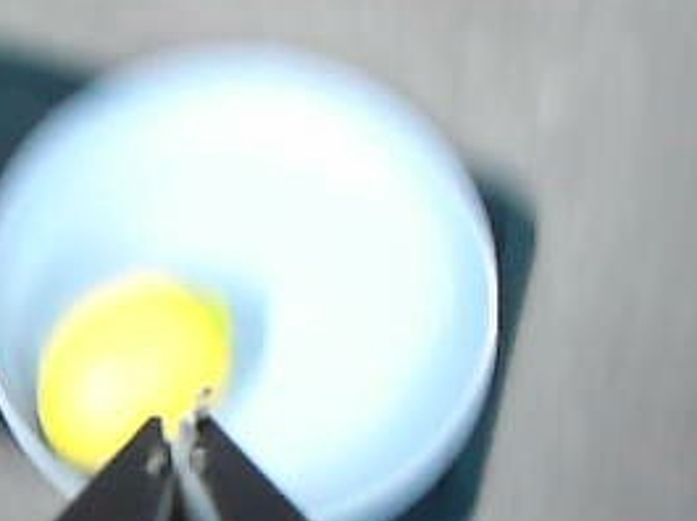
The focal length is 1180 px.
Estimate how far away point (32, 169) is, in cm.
47.1
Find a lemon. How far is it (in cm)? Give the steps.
Location: (143, 351)
Edges: (40, 409), (224, 307)
Size in the image = sqrt((224 - 40)^2 + (409 - 307)^2) = 210 px
Physical size: about 7.3 cm
Depth = focal length * physical size / size in the image = 1180 * 7.3 / 210 = 41.0 cm
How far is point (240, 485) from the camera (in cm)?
11.1
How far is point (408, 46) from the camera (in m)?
0.532
